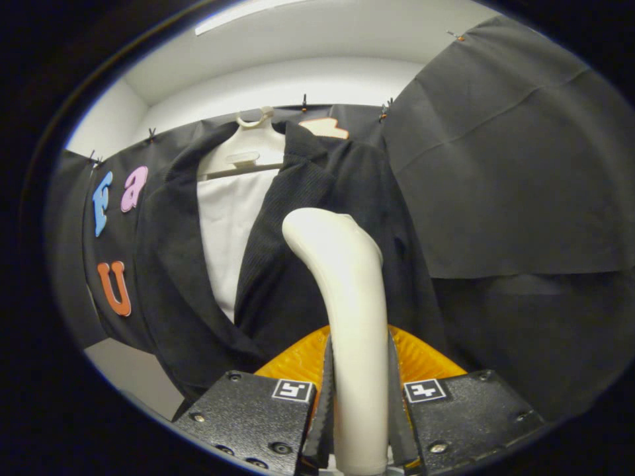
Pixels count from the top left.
viewer distance to the spot at (280, 270): 21.6 cm.
lens-to-spot at (358, 388) distance: 8.1 cm.
the spot at (488, 311) z-depth: 32.9 cm.
spatial distance the spot at (217, 291) to the spot at (186, 287): 3.8 cm.
sensor-to-spot at (217, 291) distance: 21.0 cm.
3D dist the spot at (340, 335) to the spot at (196, 260): 17.7 cm.
nearest pick (the spot at (196, 260), the spot at (340, 335)): The spot at (340, 335).
the spot at (186, 287) distance to camera: 18.7 cm.
